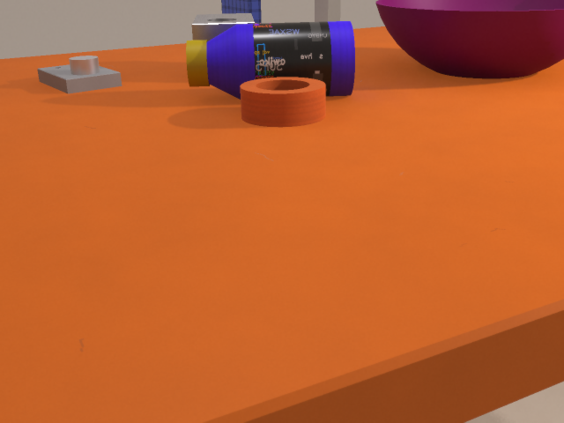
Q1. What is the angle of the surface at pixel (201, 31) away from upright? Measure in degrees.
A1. 0

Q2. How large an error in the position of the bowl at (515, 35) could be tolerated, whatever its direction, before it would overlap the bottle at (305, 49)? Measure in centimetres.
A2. 4.9

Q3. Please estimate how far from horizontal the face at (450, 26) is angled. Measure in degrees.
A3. 64

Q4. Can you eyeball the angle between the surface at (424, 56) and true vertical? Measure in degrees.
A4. 48

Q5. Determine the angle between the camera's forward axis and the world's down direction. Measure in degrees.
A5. 68

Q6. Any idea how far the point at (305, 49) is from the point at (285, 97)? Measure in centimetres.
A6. 6.2

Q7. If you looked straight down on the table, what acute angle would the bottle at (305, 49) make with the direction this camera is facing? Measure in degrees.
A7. 87

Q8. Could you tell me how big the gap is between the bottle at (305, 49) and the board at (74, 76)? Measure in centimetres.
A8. 7.3

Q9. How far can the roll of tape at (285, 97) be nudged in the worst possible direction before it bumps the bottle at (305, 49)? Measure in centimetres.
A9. 0.5

